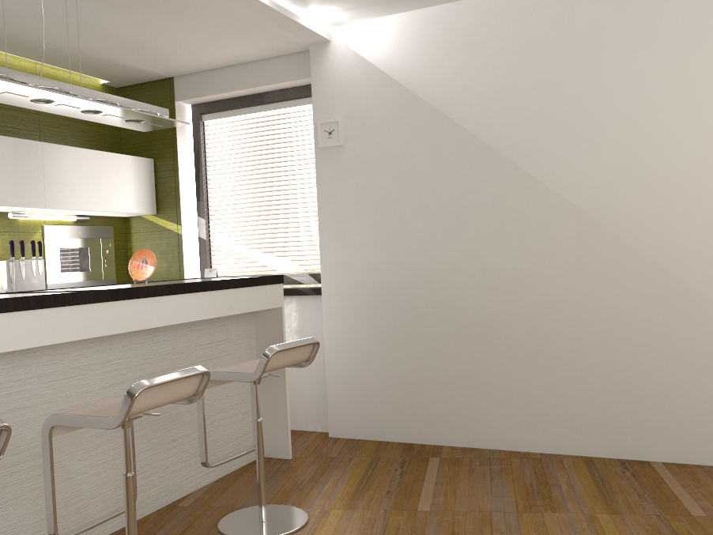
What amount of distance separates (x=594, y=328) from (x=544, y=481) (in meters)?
0.93

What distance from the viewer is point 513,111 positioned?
4.18 meters

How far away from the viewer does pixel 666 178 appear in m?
3.85

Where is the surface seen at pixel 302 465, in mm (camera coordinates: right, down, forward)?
(-321, 1175, 4141)

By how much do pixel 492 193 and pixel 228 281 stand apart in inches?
65.7

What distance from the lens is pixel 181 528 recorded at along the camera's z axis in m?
3.24

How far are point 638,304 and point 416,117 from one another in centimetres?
174

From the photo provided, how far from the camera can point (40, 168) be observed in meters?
4.49

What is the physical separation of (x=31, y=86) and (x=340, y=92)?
7.23 ft

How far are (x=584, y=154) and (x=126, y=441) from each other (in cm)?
291

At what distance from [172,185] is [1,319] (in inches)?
119

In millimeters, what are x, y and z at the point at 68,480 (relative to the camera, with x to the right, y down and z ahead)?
(-1244, 918, 3007)

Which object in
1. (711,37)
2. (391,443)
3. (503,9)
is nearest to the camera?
(711,37)

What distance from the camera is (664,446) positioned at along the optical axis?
3896 mm

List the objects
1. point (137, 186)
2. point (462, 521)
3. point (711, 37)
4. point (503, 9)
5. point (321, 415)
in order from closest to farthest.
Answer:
point (462, 521)
point (711, 37)
point (503, 9)
point (321, 415)
point (137, 186)

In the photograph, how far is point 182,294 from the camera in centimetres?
343

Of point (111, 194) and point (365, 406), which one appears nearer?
point (365, 406)

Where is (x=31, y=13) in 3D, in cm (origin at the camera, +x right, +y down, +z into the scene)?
(-181, -142, 389)

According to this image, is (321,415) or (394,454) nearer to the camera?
(394,454)

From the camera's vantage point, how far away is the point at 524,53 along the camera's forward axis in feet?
13.6

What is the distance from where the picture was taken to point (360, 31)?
458 cm

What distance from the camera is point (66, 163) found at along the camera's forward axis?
467cm

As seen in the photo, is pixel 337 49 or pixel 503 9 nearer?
pixel 503 9
